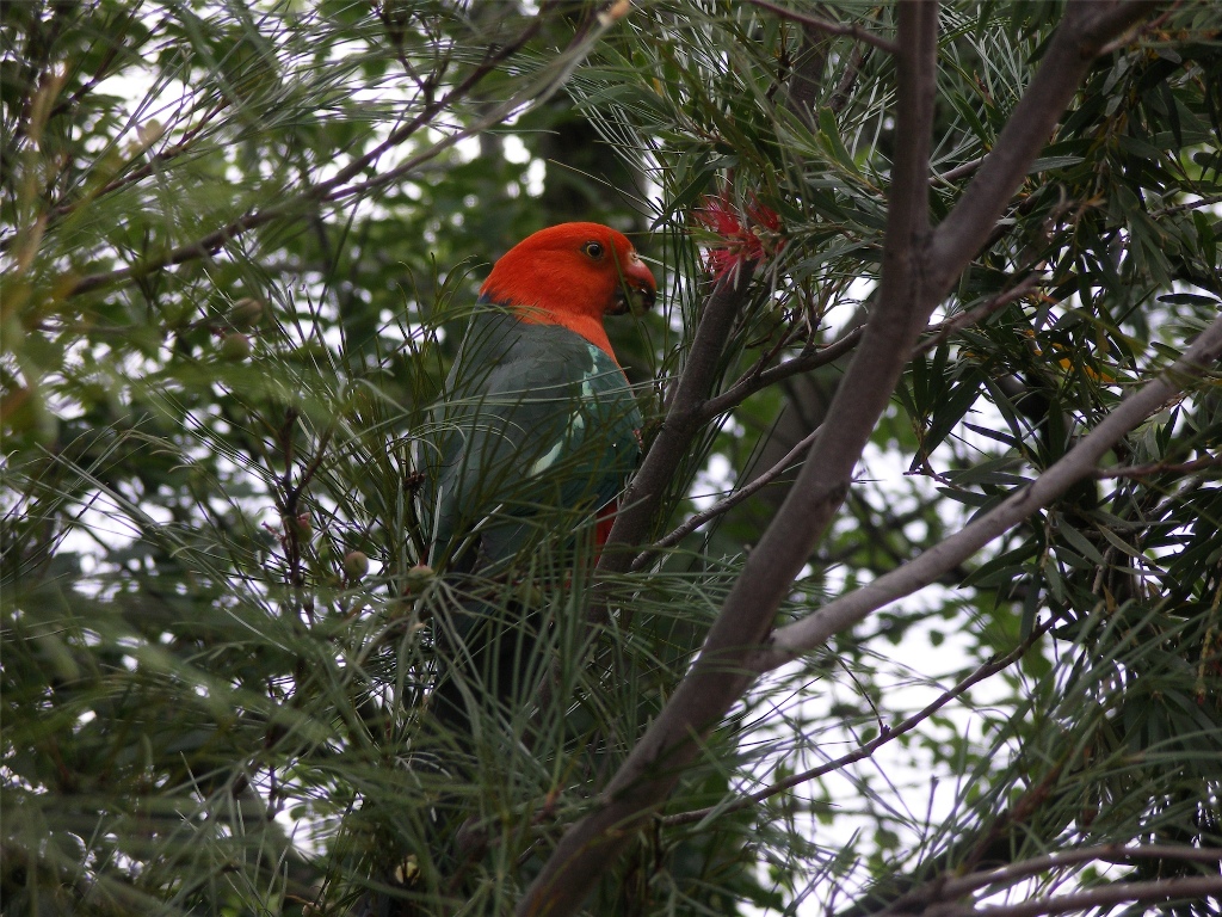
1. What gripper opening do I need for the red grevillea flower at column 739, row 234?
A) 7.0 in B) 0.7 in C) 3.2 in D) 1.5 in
D
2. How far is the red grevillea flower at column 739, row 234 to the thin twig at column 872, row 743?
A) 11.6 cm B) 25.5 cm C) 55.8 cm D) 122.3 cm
B
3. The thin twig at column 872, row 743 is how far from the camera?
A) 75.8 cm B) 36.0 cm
A
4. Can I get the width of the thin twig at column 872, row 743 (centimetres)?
0.5 cm
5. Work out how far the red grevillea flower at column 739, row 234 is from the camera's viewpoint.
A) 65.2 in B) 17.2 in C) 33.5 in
C
